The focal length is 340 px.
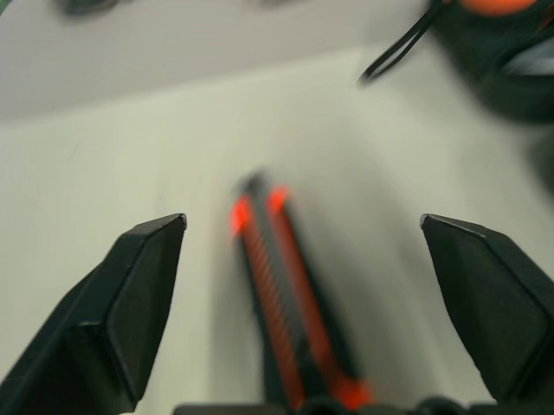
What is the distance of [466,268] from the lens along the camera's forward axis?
8.0cm

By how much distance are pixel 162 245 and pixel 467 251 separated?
0.239ft

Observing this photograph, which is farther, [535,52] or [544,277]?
[535,52]

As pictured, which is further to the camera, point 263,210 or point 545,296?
point 263,210

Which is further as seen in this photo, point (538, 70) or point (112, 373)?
point (538, 70)

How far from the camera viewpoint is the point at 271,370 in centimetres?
12.2

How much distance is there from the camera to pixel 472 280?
0.078 metres

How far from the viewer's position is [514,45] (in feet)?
0.603

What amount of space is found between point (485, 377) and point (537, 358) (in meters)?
0.016

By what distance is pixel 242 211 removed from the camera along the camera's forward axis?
6.52 inches

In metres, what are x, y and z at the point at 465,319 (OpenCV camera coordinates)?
(0.045, 0.026, 0.080)

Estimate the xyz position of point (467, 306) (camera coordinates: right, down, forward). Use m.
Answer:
(0.045, 0.023, 0.079)

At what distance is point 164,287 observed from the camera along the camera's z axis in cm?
8.2

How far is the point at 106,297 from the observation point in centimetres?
6.1

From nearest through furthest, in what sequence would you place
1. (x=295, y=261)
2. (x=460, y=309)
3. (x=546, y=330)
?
1. (x=546, y=330)
2. (x=460, y=309)
3. (x=295, y=261)

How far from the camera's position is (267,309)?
0.432ft

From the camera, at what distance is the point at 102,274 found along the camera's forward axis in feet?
0.214

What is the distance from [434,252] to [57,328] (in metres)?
0.091

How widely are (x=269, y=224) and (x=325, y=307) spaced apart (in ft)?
0.146

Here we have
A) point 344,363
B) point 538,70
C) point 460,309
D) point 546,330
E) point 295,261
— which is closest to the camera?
point 546,330

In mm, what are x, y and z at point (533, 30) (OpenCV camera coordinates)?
(143, -100, 186)

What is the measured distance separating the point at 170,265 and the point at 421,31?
0.219 meters

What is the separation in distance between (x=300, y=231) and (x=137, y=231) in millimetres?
98
